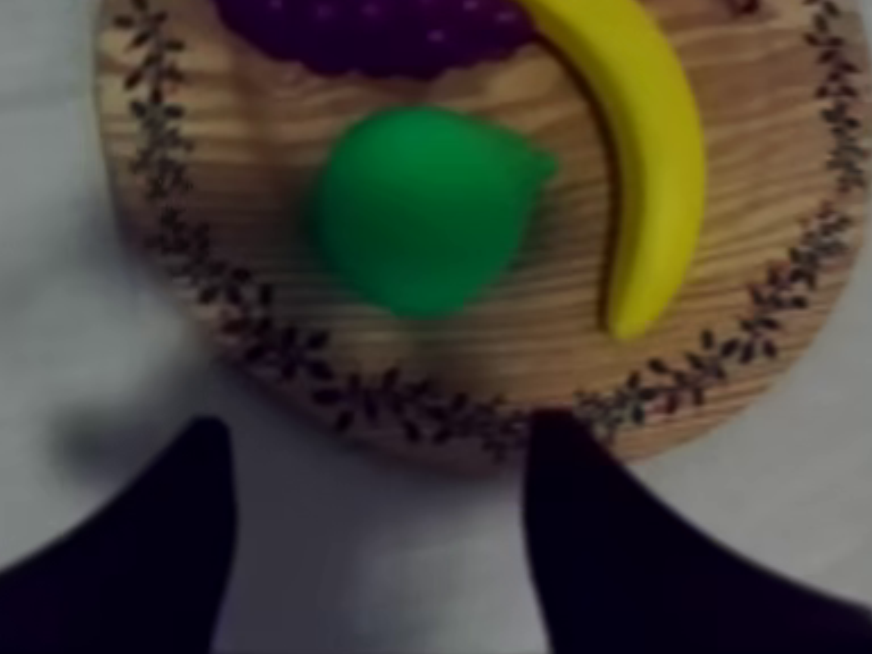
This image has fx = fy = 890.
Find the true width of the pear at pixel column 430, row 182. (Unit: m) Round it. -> About 0.06 m.
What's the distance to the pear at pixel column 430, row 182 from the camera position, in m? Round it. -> About 0.24 m.
